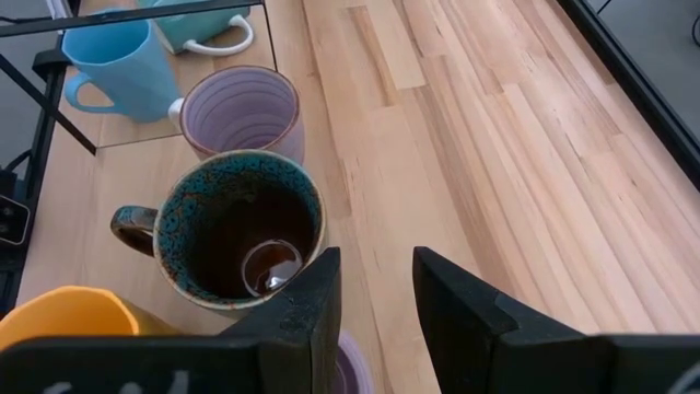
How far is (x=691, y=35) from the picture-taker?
169.0 cm

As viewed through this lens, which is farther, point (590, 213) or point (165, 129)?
point (165, 129)

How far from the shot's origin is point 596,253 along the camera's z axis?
0.359 m

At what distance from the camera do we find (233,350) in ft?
0.114

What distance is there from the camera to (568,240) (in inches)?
14.39

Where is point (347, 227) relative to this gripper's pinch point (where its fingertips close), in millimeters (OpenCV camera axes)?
(-10, 9, 262)

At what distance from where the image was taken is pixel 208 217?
0.794ft

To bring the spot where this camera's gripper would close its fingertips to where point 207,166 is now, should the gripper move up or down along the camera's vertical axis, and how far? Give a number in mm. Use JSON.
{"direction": "up", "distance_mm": 40}

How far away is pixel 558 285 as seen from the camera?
0.344 metres

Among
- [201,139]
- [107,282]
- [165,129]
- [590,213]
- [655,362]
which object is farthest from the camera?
[165,129]

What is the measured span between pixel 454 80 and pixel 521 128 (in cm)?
10.7

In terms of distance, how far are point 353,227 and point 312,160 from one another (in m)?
0.096

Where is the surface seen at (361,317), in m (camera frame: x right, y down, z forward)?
(0.013, 0.108, 0.329)

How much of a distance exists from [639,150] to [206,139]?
48.1cm

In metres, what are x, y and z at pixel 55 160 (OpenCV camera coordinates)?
(-0.342, -0.048, 0.412)

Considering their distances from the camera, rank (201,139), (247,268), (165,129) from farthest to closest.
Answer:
1. (165,129)
2. (247,268)
3. (201,139)

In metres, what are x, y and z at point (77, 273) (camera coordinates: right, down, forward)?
(-0.267, 0.071, 0.348)

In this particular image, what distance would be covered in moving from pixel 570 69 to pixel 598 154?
14.2 centimetres

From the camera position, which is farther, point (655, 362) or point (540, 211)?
point (540, 211)

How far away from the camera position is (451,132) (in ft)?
1.408

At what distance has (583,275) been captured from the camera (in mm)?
348

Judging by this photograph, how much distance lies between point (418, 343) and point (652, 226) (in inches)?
11.23

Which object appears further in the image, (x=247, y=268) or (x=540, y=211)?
(x=540, y=211)

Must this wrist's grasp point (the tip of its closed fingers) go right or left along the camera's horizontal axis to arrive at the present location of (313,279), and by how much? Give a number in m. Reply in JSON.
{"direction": "left", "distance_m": 0.018}

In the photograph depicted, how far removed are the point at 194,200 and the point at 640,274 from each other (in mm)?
415

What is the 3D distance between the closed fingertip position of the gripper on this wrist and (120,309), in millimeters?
175

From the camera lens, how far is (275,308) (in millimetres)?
67
